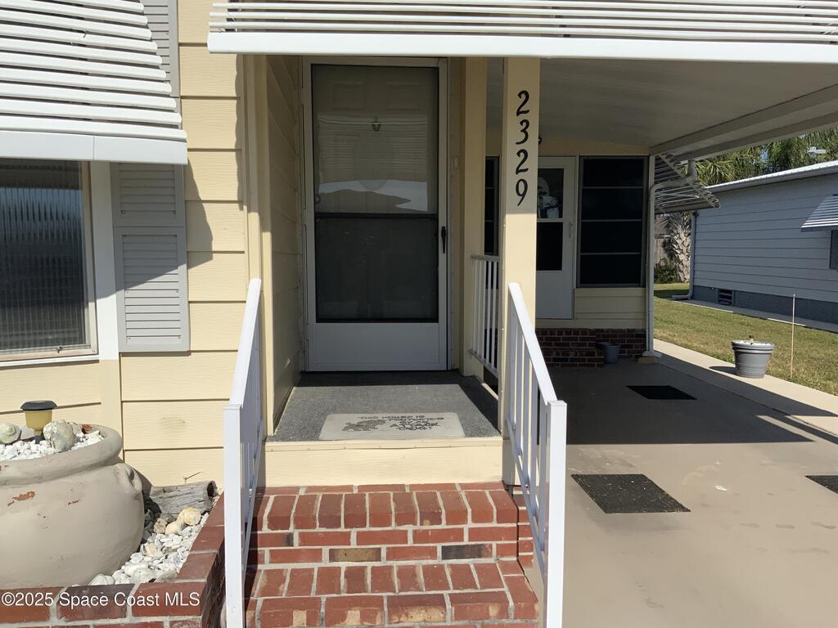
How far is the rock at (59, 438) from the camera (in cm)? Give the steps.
Edges: (43, 435), (76, 435)
Actual size ≈ 11.1 cm
Size in the image = 76 - 43 = 33 px
Focal length ≈ 700 px
Distance = focal length · actual size / size in the image = 700 · 11.1 / 33 = 235.5 cm
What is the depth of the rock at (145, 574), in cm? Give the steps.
Edges: (131, 576), (156, 576)
Actual size ≈ 7.8 cm
Size in the image = 156 - 131 = 25 px
Distance = focal length · actual size / size in the image = 700 · 7.8 / 25 = 218.4 cm
